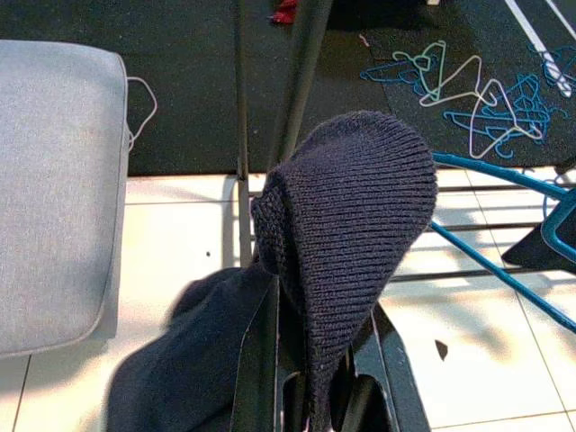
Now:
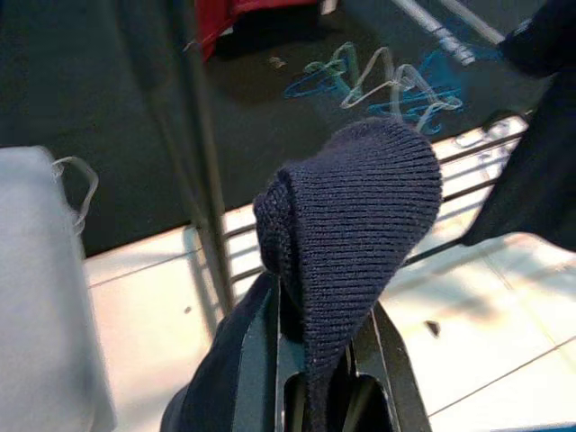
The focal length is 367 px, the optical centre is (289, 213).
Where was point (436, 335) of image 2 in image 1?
[443, 356]
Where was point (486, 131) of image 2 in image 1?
[560, 173]
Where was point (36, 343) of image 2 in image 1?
[69, 232]
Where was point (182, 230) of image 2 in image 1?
[224, 178]
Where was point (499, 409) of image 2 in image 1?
out of view
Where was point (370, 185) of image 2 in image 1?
on the gripper
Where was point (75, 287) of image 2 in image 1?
[115, 194]
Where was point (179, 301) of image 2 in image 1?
[205, 243]
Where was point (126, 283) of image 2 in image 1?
[159, 210]
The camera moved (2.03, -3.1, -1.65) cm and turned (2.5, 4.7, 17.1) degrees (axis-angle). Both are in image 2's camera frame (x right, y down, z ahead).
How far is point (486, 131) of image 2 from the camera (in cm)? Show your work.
In image 1: (560, 173)
Lens distortion: small
Without the rotation = (560, 173) rotated by (-2.5, -4.7, -17.1) degrees = (495, 122)
Parallax in x = 495 - 486 = 9 px, too small to triangulate
Depth ≈ 126.3 cm
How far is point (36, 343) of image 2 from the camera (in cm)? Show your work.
In image 1: (69, 232)
Lens distortion: small
Without the rotation = (69, 232) rotated by (-2.5, -4.7, -17.1) degrees = (44, 322)
Parallax in y = 322 - 343 = -21 px
Pixels from centre = 322 - 213 = 109 px
Depth = (focal length * move down - pixels from centre * move ahead) / parallax = (367 * (-3.1) - 109 * (-1.65)) / (-21) = (-1137.7 - (-179.85)) / (-21) = -957.85 / (-21) = 45.6 cm
